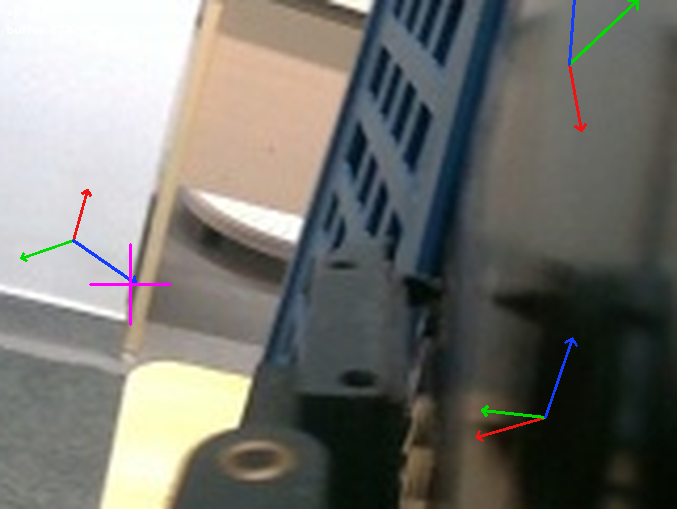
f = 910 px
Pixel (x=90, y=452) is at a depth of 4 feet.
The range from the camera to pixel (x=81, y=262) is 5 feet.
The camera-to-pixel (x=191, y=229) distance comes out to 7 feet.
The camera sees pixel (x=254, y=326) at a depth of 6 feet.
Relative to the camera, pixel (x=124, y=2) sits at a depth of 4 feet.
